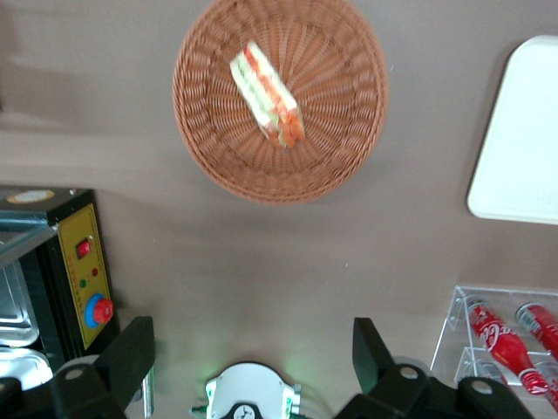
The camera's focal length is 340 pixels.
Input: Tell me if the basket located at (219, 148) is beyond 30 cm from the camera. (Y/N)
Output: Y.
Input: Find a sandwich and give the pixel.
Output: (266, 93)
Input: Which object lies further away from the lens, the spot at (410, 101) or the spot at (156, 394)? Tell me briefly.
Output: the spot at (156, 394)
Input: Let me know the depth of the spot at (152, 257). Answer in centimeters. Answer in a sentence.
Output: The camera is 62.2 cm from the spot at (152, 257).
